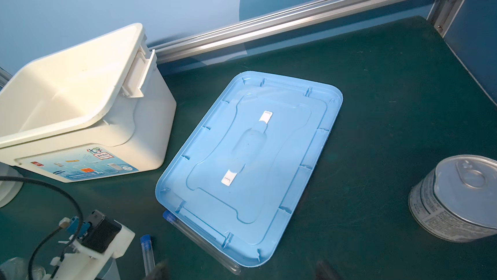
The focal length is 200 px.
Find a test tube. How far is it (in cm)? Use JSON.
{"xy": [221, 258], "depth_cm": 28.7}
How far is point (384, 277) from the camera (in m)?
0.230
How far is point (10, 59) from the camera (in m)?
0.586
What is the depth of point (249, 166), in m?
0.347
